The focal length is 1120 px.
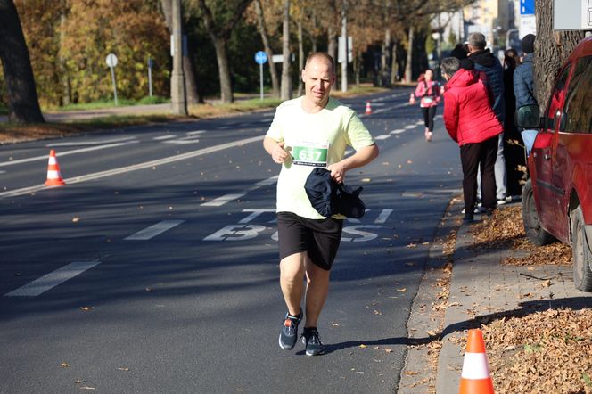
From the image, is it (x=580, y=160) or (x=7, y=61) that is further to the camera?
(x=7, y=61)

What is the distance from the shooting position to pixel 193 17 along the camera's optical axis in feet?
246

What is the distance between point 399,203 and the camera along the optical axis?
14391 mm

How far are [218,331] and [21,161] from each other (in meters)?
16.0

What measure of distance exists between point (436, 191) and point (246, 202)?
298cm

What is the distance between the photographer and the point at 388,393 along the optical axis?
579cm

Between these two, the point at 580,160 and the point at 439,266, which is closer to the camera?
the point at 580,160

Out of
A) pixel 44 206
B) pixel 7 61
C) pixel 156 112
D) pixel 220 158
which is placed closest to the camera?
pixel 44 206

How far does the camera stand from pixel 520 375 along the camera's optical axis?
5.46 meters

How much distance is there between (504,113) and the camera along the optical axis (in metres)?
12.5

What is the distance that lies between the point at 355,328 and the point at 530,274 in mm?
1929

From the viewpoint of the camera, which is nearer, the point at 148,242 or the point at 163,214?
the point at 148,242

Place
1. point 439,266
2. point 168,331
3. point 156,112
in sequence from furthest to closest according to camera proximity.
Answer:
point 156,112, point 439,266, point 168,331

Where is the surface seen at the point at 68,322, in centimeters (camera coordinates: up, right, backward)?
(-84, -152, -748)

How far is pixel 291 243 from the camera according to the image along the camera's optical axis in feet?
20.9

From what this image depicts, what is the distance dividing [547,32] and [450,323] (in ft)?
16.2

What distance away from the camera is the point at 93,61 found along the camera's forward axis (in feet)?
207

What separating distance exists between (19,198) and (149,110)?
33.9 metres

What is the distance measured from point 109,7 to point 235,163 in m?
40.6

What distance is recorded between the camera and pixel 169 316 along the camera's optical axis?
763 cm

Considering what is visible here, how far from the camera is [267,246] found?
10828 millimetres

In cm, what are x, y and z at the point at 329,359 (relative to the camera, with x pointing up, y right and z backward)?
(-94, 19, -648)

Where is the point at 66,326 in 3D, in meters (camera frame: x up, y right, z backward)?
(-0.85, -1.51, -7.34)
